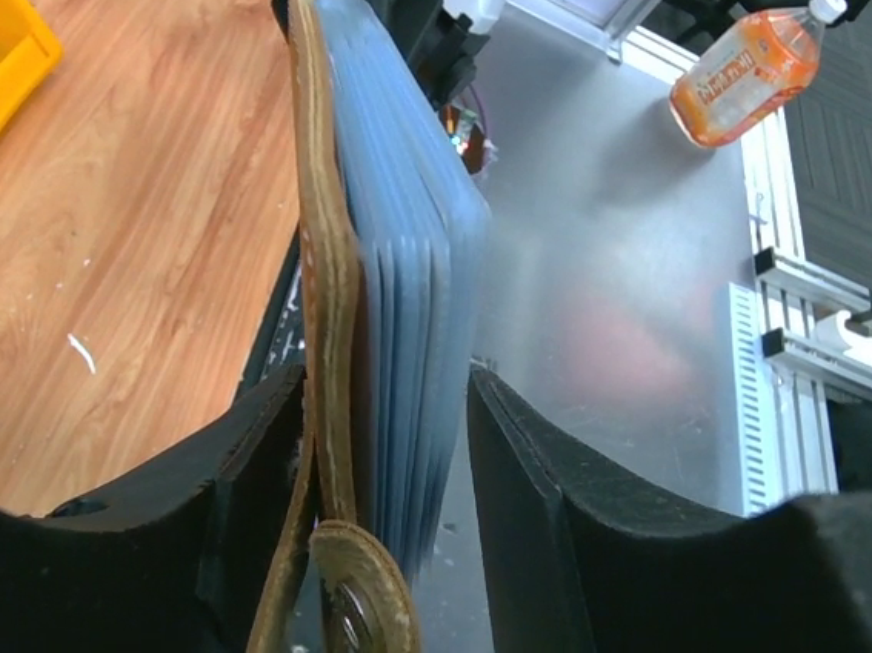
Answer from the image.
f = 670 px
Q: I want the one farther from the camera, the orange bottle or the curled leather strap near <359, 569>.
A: the orange bottle
